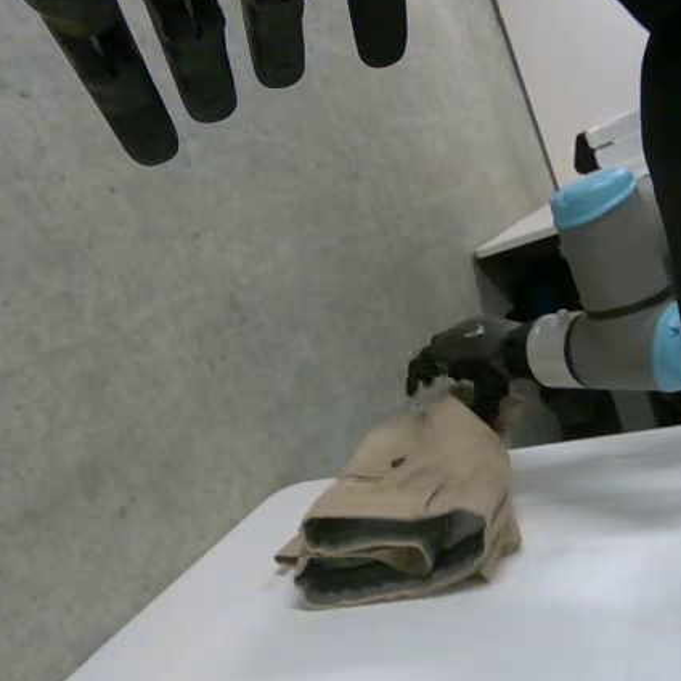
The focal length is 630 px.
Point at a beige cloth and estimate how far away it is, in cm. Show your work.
Location: (416, 517)
Edges: (300, 528), (510, 478)
Span in pixels = sqrt((510 - 300)^2 + (528 - 478)^2) = 216 px
Physical span: about 19.1 cm
Depth = focal length * physical span / span in pixels = 630 * 19.1 / 216 = 55.7 cm
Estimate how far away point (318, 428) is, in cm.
103.3
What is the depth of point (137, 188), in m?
0.84
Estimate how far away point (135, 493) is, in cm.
72.8
